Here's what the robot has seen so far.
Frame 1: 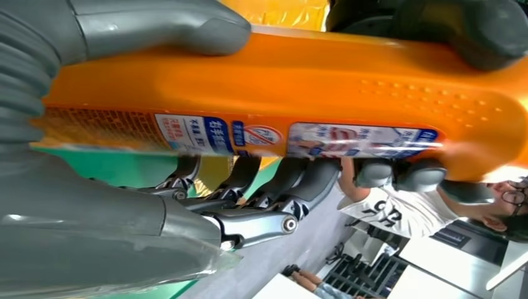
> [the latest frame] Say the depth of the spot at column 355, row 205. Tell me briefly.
Depth: 89.6 cm.
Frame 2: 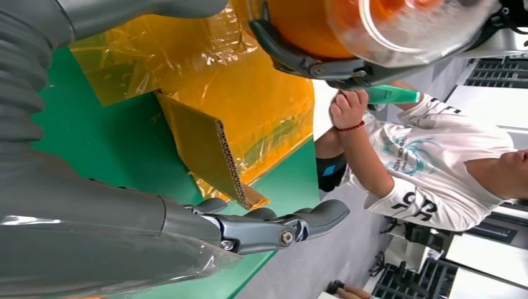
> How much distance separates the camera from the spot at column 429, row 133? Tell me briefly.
Roughly 92.6 cm.
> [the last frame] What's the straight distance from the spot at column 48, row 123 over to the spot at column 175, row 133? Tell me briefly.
Around 11.4 cm, point to point.
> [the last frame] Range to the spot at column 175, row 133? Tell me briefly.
Looks like 30.3 cm.
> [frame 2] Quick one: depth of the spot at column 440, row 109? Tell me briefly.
Around 91.2 cm.
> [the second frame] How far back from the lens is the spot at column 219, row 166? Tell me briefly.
Close to 26.9 cm.
